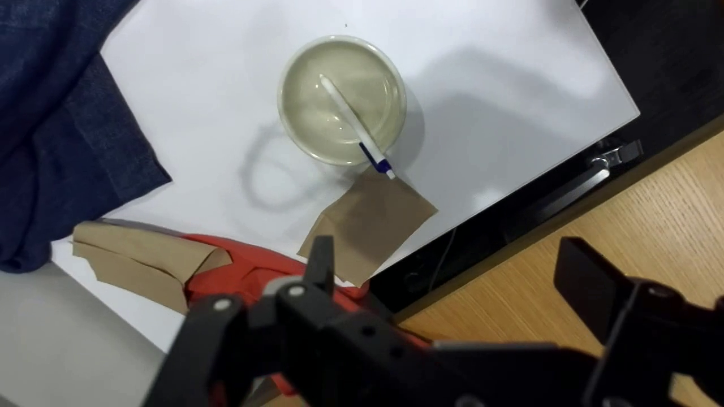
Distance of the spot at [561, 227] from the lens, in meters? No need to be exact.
Roughly 0.53 m
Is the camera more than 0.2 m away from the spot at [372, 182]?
Yep
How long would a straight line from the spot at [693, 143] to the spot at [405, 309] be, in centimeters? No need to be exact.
Roughly 43 cm
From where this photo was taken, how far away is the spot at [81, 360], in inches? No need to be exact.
Roughly 26 in
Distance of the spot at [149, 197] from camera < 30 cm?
Nope
